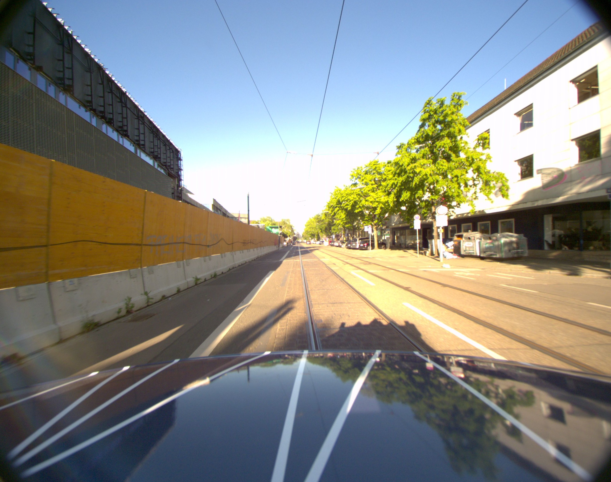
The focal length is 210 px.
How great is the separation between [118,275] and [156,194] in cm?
3272

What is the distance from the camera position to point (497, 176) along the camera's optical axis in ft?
42.8

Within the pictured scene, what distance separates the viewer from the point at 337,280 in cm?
885

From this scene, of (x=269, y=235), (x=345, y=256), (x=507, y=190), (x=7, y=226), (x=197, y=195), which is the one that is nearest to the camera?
(x=7, y=226)

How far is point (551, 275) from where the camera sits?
8.77 metres

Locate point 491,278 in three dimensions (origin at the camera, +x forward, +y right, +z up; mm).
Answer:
(8519, 7333, -1384)

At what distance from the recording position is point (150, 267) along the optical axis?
5.91 m

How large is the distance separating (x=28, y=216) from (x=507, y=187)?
18.9m

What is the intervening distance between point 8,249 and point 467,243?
18.6 meters

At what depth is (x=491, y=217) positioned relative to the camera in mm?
16860

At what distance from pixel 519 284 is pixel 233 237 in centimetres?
1342

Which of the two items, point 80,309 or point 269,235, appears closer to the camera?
point 80,309

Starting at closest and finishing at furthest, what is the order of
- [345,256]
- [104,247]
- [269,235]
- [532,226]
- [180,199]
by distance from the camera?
[104,247] → [532,226] → [345,256] → [269,235] → [180,199]

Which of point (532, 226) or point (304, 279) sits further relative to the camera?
point (532, 226)

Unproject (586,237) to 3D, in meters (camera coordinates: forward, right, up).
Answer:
(12.57, 16.37, 0.34)

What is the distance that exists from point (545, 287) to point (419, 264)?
6833mm

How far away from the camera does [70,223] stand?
12.6 feet

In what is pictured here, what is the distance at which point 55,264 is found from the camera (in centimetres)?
363

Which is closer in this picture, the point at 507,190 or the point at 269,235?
the point at 507,190

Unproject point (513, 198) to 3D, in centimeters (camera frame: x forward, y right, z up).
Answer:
(1502, 1450, 315)

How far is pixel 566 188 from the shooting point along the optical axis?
12065 mm

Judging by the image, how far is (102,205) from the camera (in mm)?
4417

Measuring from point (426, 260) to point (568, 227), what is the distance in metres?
8.31
